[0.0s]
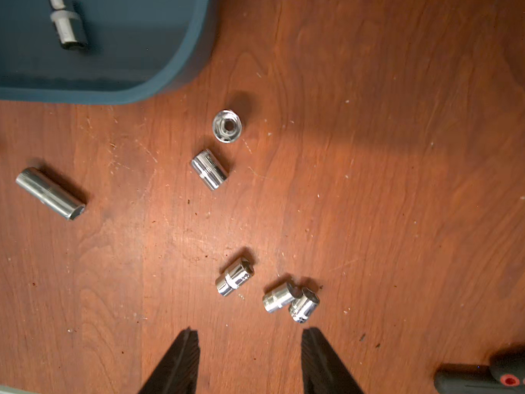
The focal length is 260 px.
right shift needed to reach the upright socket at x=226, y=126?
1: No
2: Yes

1

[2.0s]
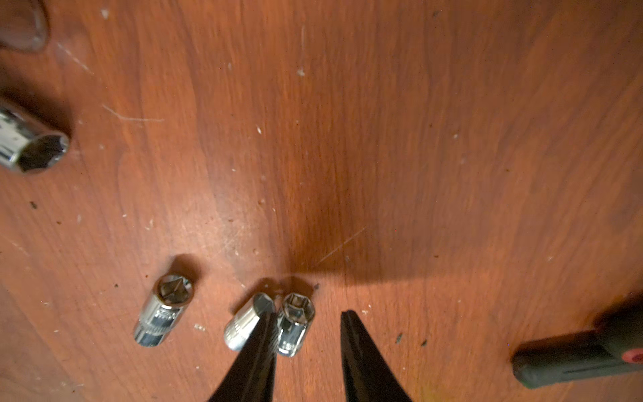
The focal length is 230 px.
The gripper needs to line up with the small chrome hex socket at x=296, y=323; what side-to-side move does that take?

0.3 inches to the left

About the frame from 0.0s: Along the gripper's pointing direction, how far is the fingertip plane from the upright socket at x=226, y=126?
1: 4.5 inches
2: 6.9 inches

1

